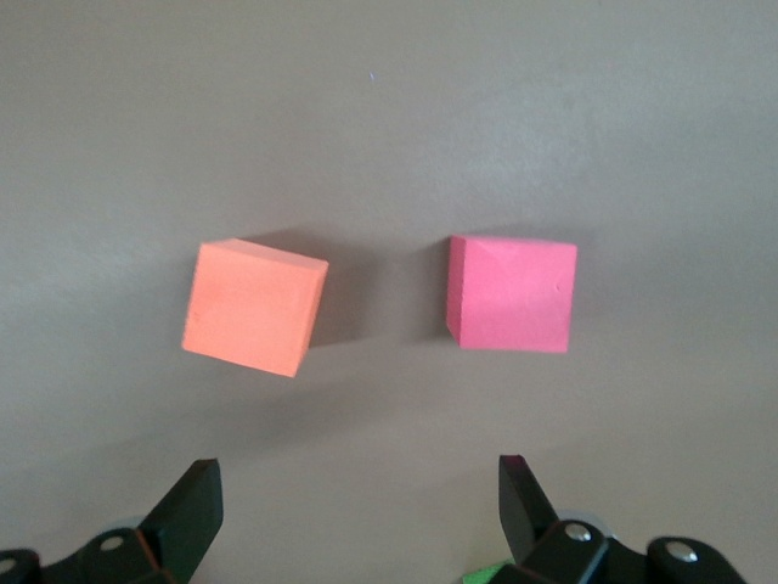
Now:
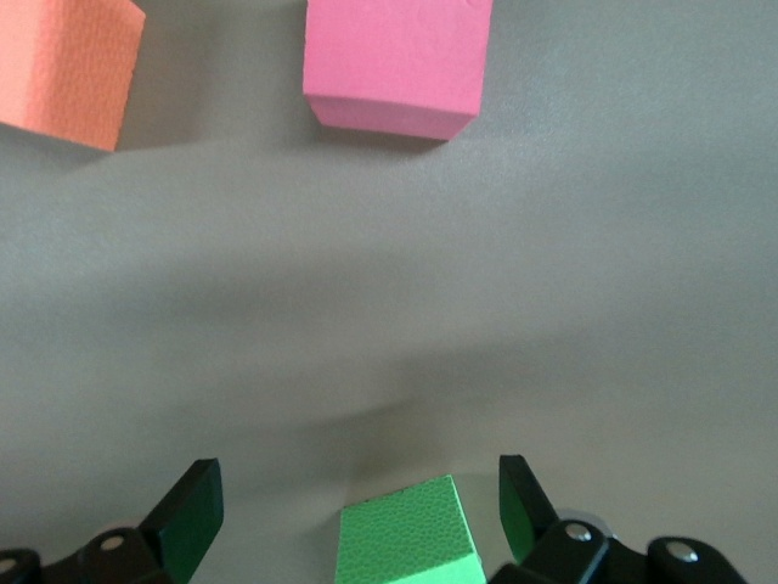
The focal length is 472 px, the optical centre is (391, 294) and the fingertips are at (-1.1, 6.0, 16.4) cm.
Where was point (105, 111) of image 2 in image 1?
[310, 333]
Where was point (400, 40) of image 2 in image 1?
[517, 314]
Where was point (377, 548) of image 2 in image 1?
out of view
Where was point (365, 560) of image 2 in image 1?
out of view
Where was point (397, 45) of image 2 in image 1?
[515, 317]
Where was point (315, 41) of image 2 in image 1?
[467, 318]
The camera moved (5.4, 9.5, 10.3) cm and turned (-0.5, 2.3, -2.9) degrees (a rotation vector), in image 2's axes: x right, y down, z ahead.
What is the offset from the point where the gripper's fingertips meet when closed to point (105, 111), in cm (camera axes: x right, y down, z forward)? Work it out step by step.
Match in image 1: (310, 333)
Lens distortion: small
Without the rotation = (310, 333) rotated by (0.5, -2.3, 2.9) degrees = (289, 324)
Shift in y = 324 − 111 = 213 px
Pixels from centre = 324 − 294 = 30 px
Depth = (focal length × move down − pixels from centre × move ahead) ÷ shift = (472 × 9.5 − 30 × 10.3) ÷ 213 = (4484 − 309) ÷ 213 = 4175 ÷ 213 = 19.6 cm
Right of the camera ≈ -12.1 cm
Down from the camera ≈ -7.7 cm
From the fingertips = (right, down, depth) − fingertips = (-12.1, -7.7, 19.6) − (-1.1, 6.0, 16.4) = (-11.0, -13.7, 3.2) cm
Between the fingers? no
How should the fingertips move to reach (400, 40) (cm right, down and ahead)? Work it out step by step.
Match in image 1: (517, 314)
Lens distortion: small
Without the rotation = (517, 314) rotated by (0.5, -2.3, 2.9) degrees = (496, 316)
Shift in y = 316 − 40 = 276 px
Pixels from centre = 316 − 294 = 22 px
Depth = (focal length × move down − pixels from centre × move ahead) ÷ shift = (472 × 9.5 − 22 × 10.3) ÷ 276 = (4484 − 226.6) ÷ 276 = 4257.4 ÷ 276 = 15.4 cm
Right of the camera = (x − centre x) × depth ÷ focal length = (400 − 391) × 15.4 ÷ 472 = 0.3 cm
Down from the camera = (y − centre y) × depth ÷ focal length = (40 − 294) × 15.4 ÷ 472 = -8.3 cm
From the fingertips = (right, down, depth) − fingertips = (0.3, -8.3, 15.4) − (-1.1, 6.0, 16.4) = (1.4, -14.3, -1.0) cm
Between the fingers? no
